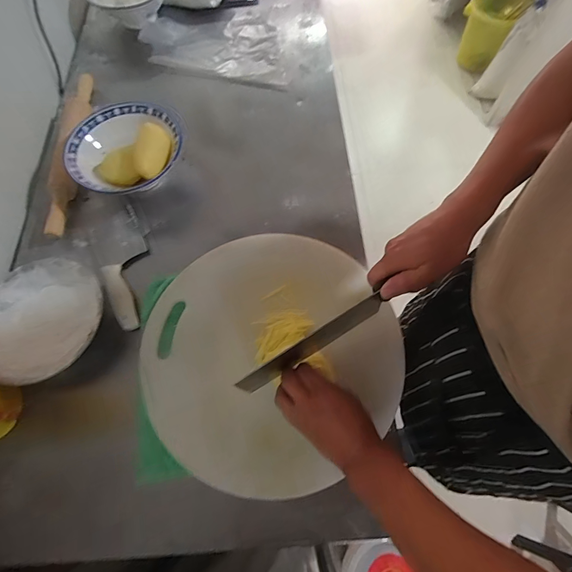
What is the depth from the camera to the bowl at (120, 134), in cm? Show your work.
Edges: (64, 148), (182, 148)
Actual size parallel to the image plane ≈ 20.7 cm
Apparent size = 182 − 64 = 118 px
Focal length ≈ 330 px
Depth = focal length × actual size / apparent size = 330 × 20.7 / 118 = 57.9 cm
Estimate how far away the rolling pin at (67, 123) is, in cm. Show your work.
Edges: (82, 74), (52, 236)
Actual size parallel to the image plane ≈ 31.5 cm
Apparent size = √((82 − 52)² + (236 − 74)²) = 165 px
Depth = focal length × actual size / apparent size = 330 × 31.5 / 165 = 63.0 cm
